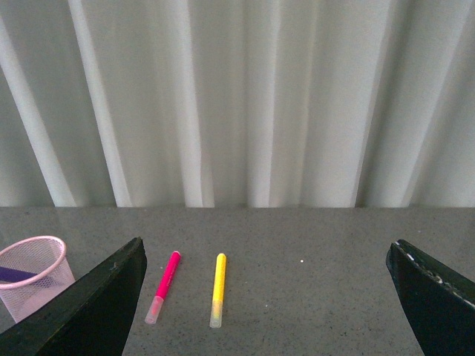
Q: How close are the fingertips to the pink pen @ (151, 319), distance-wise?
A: ~367mm.
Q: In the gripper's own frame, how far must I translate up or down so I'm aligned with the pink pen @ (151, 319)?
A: 295mm down.
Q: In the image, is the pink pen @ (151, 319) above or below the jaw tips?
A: Below.
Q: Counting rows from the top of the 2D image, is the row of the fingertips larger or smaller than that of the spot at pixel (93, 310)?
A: Smaller.
